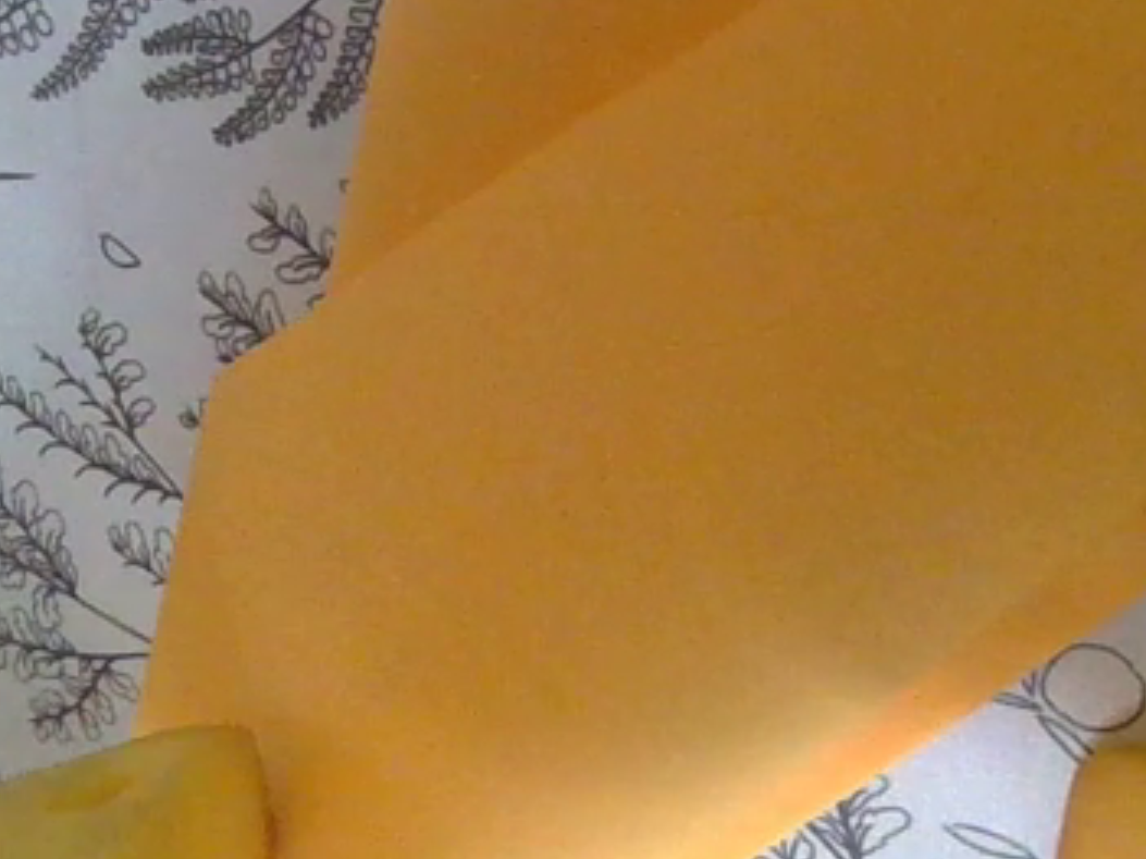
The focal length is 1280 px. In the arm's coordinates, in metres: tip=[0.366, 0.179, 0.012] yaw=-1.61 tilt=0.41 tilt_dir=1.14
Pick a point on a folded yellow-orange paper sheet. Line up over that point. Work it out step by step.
Folded yellow-orange paper sheet: pixel (941, 233)
Going straight down, the gripper lands at: (704, 782)
Error right in the image ≈ 0.016 m
Error up in the image ≈ 0.043 m
Image right, in the arm's axes = (cos(yaw), sin(yaw)) = (cos(-1.61), sin(-1.61)) = (-0.039, -0.999)
Image up, in the arm's axes = (-sin(yaw), cos(yaw)) = (0.999, -0.039)
Move = error right * image right + error up * image up = 0.016 * (-0.039, -0.999) + 0.043 * (0.999, -0.039) = (0.042, -0.018) m
New position = tip + move = (0.366, 0.179) + (0.042, -0.018) = (0.408, 0.161) m
Distance to move = sqrt(0.042^2 + (-0.018)^2) = 0.046 m
Lined up before the move (within 0.02 m)? 0.046 >= 0.02, so no
